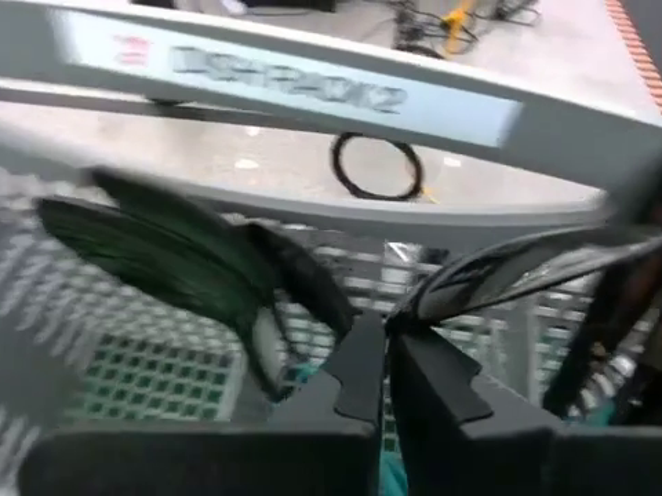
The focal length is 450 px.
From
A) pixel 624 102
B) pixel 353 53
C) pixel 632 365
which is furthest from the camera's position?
pixel 624 102

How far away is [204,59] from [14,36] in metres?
0.045

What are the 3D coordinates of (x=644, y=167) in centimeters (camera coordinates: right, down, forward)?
(7.2, -1.9, 9.9)

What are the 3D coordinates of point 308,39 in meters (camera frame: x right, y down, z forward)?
(-0.005, -0.043, 0.092)

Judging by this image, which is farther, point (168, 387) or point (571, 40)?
point (571, 40)

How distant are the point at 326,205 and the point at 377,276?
0.037 meters

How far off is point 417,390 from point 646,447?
0.046 m

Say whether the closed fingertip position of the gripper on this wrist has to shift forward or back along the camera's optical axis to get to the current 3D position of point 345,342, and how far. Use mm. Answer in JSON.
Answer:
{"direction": "back", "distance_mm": 24}

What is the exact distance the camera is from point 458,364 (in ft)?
0.246

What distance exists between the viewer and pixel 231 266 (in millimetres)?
128

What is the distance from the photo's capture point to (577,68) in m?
1.903

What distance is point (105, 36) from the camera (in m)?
0.095

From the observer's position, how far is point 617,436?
0.111ft

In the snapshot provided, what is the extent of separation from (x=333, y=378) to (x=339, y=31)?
84.17 inches

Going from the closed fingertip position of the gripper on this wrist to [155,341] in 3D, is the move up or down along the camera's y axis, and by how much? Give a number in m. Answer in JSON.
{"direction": "down", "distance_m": 0.033}

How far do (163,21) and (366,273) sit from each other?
0.096 metres

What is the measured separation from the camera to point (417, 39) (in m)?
1.956

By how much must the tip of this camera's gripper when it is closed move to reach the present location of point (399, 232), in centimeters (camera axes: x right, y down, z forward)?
(0.6, -2.3, 2.0)

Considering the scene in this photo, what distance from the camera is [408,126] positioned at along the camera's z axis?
0.318ft

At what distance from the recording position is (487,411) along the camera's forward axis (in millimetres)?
60

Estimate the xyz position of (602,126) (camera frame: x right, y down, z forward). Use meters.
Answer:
(0.059, -0.027, 0.095)

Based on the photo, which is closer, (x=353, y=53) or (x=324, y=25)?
(x=353, y=53)

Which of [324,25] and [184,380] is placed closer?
[184,380]

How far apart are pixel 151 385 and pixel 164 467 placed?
0.227 m

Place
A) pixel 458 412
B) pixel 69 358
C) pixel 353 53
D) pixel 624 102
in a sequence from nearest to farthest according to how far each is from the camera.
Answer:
pixel 458 412 < pixel 353 53 < pixel 69 358 < pixel 624 102

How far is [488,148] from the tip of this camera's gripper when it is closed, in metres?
0.048

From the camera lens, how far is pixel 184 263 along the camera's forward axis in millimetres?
127
